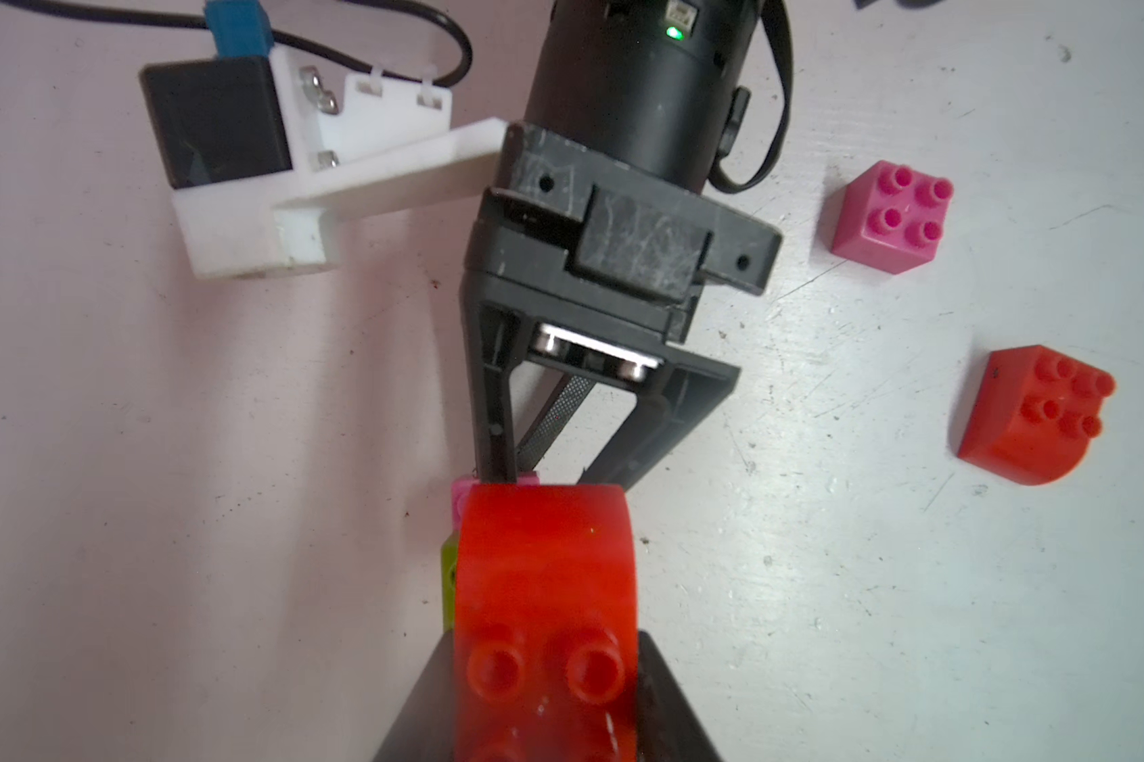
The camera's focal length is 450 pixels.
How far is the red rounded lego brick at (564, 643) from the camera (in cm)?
7.3
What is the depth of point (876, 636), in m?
0.195
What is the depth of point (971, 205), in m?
0.201
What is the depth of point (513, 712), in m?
0.073
